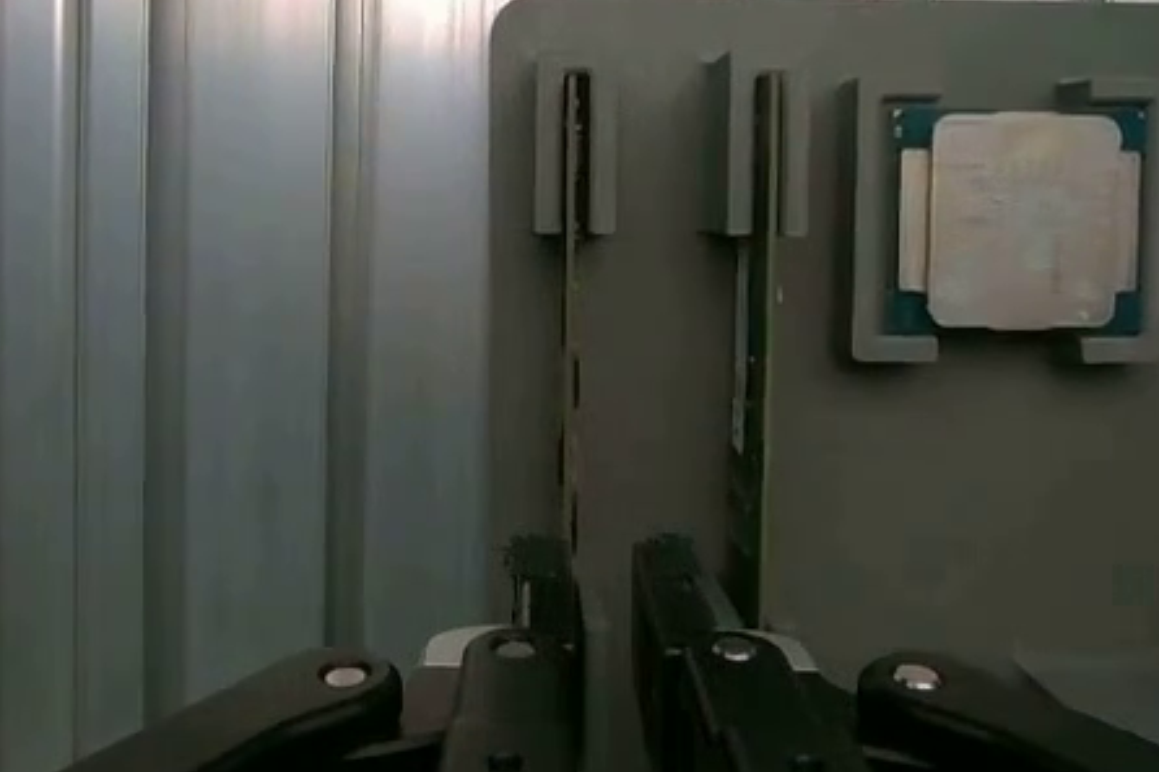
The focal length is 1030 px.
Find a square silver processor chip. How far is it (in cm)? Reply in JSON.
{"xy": [1032, 219], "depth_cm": 20.3}
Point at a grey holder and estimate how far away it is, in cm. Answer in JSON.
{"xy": [947, 489], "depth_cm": 21.8}
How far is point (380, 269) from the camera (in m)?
0.22
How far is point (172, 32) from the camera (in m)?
0.22
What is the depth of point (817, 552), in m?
0.22
